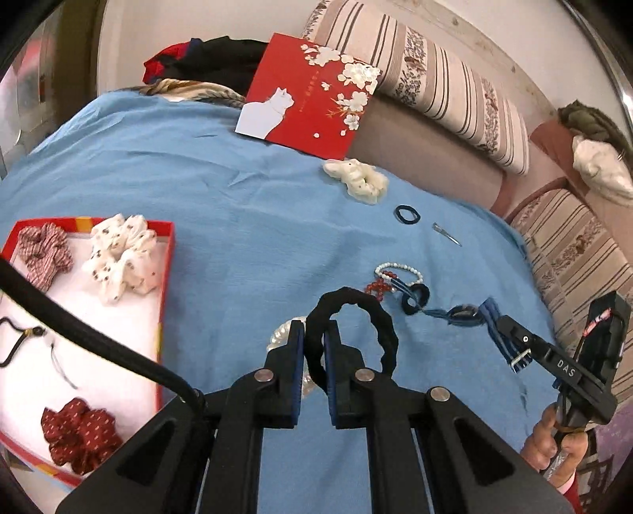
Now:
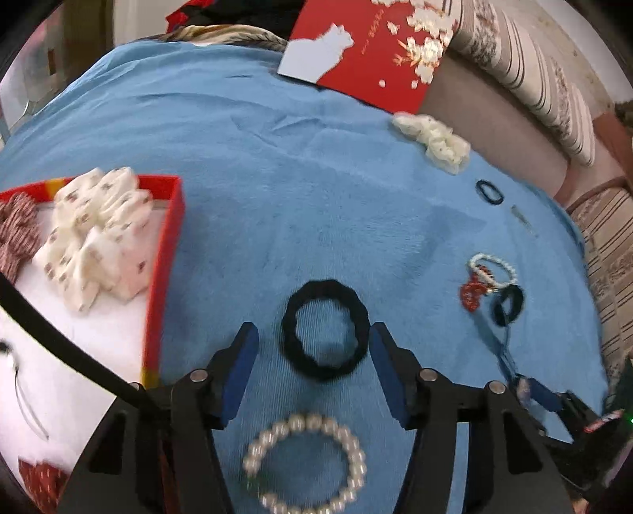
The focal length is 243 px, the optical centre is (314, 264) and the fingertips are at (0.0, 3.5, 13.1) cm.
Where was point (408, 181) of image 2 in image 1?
[326, 215]
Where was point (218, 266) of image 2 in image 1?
[196, 277]
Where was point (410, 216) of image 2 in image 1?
[321, 241]
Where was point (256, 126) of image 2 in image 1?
[217, 182]
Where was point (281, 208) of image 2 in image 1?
[233, 243]
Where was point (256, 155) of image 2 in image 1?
[217, 207]
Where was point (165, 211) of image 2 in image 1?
[165, 243]
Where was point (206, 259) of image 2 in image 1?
[189, 273]
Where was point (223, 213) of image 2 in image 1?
[198, 245]
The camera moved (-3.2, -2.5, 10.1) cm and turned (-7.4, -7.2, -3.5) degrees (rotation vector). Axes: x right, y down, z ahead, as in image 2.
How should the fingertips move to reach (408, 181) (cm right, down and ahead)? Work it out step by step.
Same point in image 1: (326, 215)
Lens distortion: too large to triangulate
Estimated depth ≈ 22.8 cm
Right of the camera ≈ 9.7 cm
Down from the camera ≈ -8.6 cm
From the fingertips = (right, down, depth) - fingertips = (9.7, -8.6, 22.8) - (0.0, 3.5, 13.1) = (9.7, -12.1, 9.7) cm
Between the fingers? no
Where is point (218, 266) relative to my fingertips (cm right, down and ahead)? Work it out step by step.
Same point in image 1: (196, 277)
Lens distortion: small
Without the rotation = (196, 277) rotated by (7.4, 7.2, 3.5) degrees = (232, 240)
Parallax in y = 240 - 266 = -26 px
Pixels from centre = 240 - 264 = -24 px
Depth = (focal length · move down - pixels from centre · move ahead) / parallax = (243 · (-2.5) - (-24) · 10.1) / (-26) = (-607.5 - (-242.4)) / (-26) = -365.1 / (-26) = 14.0 cm
Right of the camera ≈ -5.9 cm
Down from the camera ≈ 0.1 cm
From the fingertips = (right, down, depth) - fingertips = (-5.9, 0.1, 14.0) - (0.0, 3.5, 13.1) = (-5.9, -3.4, 0.9) cm
Between the fingers? no
